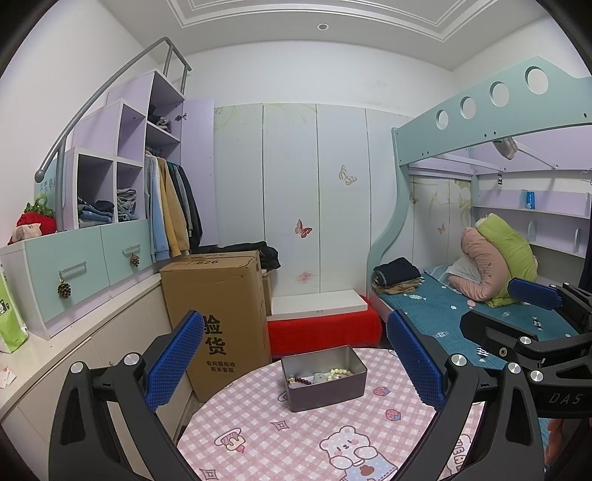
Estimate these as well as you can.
* **measured depth of the spot at pixel [246, 215]:** 5.3 feet
* **Euclidean the spot at pixel [443, 104]–the spot at pixel [315, 68]:** 3.6 feet
* **the spot at pixel [439, 272] / the spot at pixel [279, 333] distance:** 4.5 feet
* **depth order the spot at pixel [329, 236] vs the spot at pixel [356, 310] - farther:** The spot at pixel [329, 236]
* **nearer the camera, the spot at pixel [279, 333] or the spot at pixel [443, 104]:** The spot at pixel [443, 104]
* **the spot at pixel [315, 68] depth estimate:** 4.8 feet
